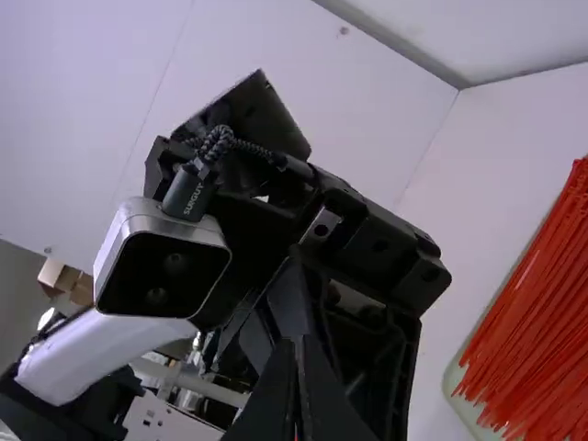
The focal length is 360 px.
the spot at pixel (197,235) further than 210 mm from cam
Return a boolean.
false
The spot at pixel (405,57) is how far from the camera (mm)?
approx. 799 mm
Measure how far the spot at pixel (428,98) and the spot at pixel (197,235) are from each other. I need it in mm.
approx. 824 mm
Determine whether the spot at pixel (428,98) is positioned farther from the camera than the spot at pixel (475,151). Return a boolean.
true
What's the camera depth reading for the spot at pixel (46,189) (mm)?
approx. 784 mm
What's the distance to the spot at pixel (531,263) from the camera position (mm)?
approx. 444 mm
